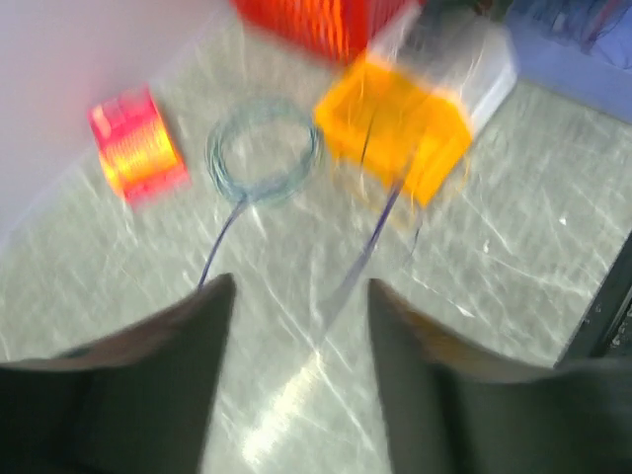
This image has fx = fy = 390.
**Question:** What's farther from the viewpoint: the spot at pixel [174, 416] or the spot at pixel [116, 186]?
**Answer:** I think the spot at pixel [116, 186].

**Question:** Estimate the camera's range to the spot at pixel [146, 294]. Roughly is fine.
**Answer:** It's about 535 millimetres away.

**Question:** Estimate the camera's range to the spot at pixel [519, 18]. Roughly is fine.
**Answer:** Close to 543 millimetres.

